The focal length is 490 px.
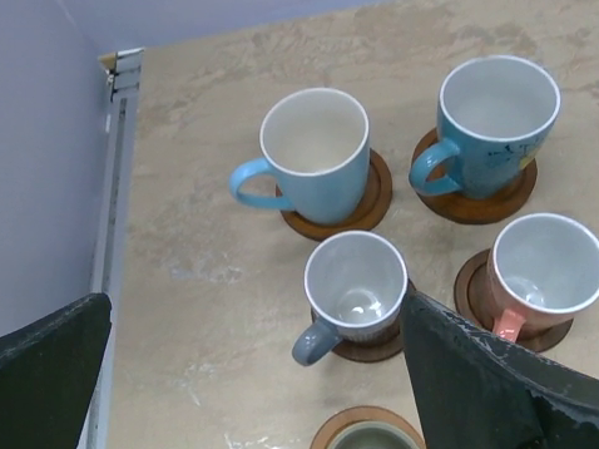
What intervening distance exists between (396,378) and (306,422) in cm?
7.8

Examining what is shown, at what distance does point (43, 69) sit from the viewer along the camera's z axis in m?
0.491

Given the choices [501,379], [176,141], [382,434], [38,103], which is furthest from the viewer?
[176,141]

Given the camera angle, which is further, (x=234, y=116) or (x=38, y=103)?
(x=234, y=116)

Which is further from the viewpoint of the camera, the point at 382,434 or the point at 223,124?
the point at 223,124

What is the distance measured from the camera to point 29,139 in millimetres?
449

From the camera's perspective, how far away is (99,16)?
0.575 metres

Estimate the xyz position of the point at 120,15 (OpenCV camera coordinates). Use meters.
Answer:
(-0.216, -0.252, 0.577)

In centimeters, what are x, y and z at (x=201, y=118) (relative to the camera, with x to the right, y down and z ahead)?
(-11.1, -11.9, 54.3)

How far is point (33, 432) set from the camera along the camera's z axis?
97 millimetres

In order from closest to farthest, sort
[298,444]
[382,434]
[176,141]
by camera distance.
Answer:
[382,434] → [298,444] → [176,141]

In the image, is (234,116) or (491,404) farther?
(234,116)

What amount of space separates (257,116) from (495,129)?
0.244 metres

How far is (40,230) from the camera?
1.452ft

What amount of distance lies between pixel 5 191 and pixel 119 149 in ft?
0.560

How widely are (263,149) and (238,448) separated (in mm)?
232

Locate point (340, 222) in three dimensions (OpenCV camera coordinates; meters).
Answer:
(0.036, -0.002, 0.443)

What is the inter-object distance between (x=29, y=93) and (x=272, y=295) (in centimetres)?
30.6

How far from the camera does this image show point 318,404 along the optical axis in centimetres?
38.4

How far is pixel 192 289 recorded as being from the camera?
44.6 cm

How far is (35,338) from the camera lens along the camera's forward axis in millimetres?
101

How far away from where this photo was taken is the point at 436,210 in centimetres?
44.1

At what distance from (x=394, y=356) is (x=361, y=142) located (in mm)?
172
